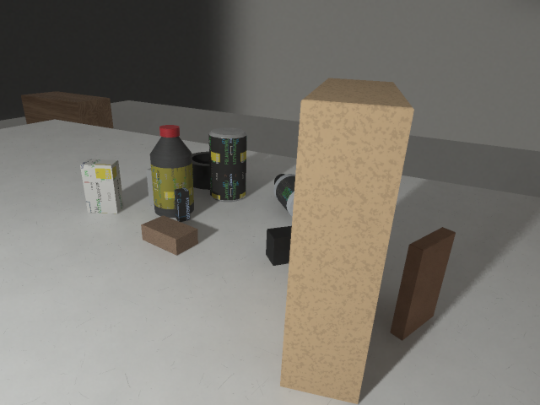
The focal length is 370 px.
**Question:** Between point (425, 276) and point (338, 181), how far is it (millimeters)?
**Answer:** 178

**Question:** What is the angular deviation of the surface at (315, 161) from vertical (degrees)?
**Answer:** 0

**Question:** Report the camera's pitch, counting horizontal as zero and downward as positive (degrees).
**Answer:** 23

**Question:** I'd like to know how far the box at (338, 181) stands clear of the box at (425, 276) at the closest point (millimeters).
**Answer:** 30

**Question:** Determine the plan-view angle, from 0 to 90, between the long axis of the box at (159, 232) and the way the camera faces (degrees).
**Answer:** 57

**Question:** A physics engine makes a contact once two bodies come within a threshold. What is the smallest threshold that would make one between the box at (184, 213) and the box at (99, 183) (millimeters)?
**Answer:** 98

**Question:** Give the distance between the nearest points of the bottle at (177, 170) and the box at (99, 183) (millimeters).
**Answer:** 54

